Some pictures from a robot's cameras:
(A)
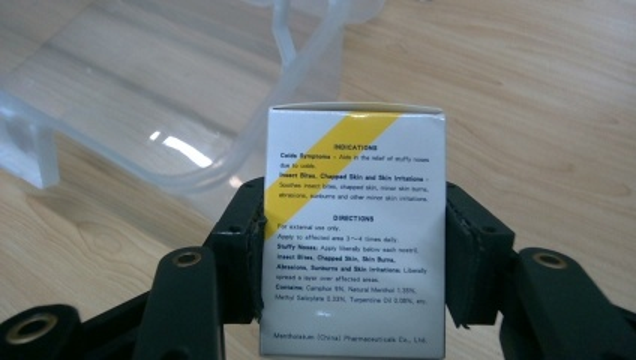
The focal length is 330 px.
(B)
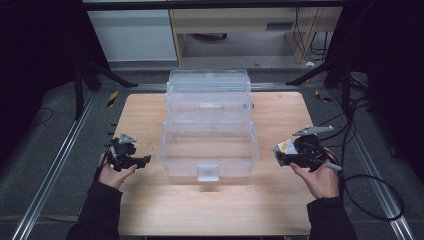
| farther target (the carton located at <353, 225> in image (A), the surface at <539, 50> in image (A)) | surface at <539, 50> in image (A) |
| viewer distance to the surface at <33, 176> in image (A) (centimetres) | 21 |
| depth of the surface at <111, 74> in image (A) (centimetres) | 32 |
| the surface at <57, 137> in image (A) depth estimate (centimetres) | 29 |
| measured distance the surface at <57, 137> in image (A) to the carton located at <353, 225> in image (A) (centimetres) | 32 |
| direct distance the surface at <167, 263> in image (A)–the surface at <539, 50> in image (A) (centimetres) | 37 |
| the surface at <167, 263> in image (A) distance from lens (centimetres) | 7 |
